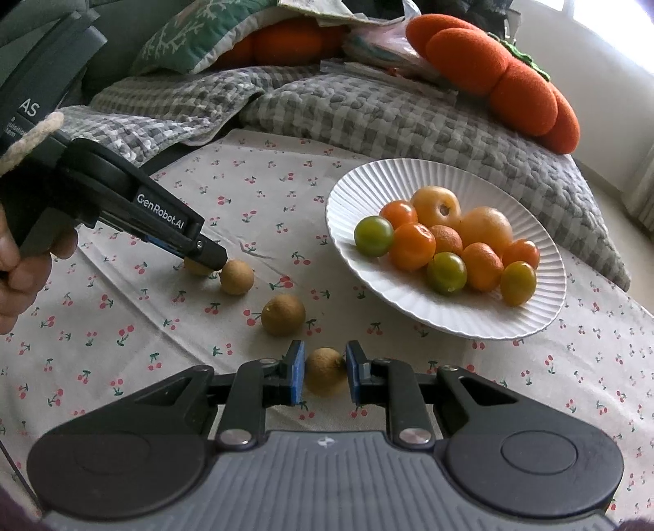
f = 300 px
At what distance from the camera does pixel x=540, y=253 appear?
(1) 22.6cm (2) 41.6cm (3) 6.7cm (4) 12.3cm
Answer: 1
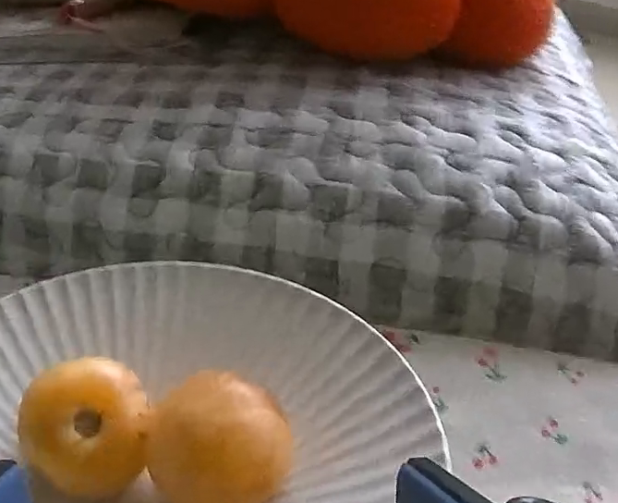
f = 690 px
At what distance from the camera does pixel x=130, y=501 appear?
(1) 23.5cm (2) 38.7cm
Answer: 1
